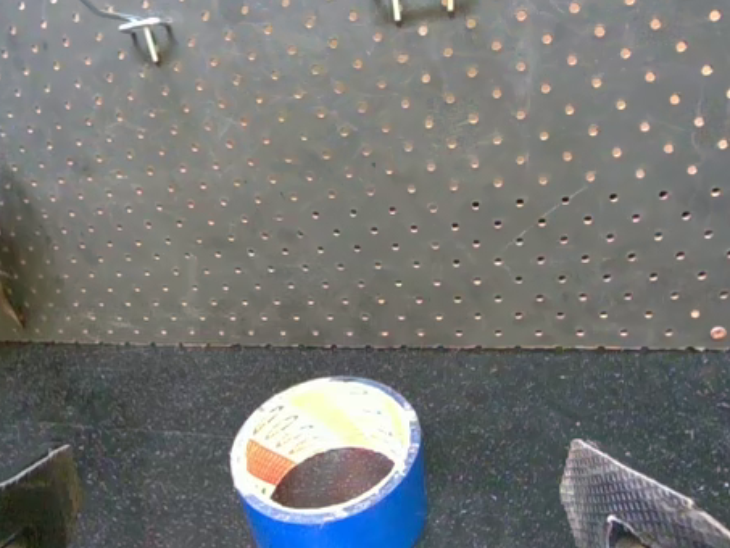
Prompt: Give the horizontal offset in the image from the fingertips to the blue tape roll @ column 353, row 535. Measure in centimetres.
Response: right 1.2 cm

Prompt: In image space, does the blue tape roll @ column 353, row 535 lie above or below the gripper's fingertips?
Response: below

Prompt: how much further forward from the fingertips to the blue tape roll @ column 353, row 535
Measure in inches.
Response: 2.8 in

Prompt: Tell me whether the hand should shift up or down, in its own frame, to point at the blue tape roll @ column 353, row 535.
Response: down

